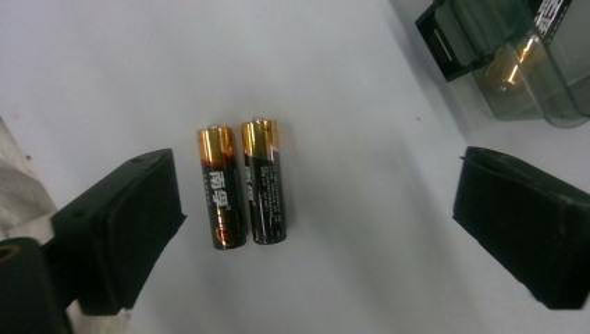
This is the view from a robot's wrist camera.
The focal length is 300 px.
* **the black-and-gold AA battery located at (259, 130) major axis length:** 5.0 cm
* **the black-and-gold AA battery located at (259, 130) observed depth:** 11.8 cm
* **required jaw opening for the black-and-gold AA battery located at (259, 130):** 1.3 cm
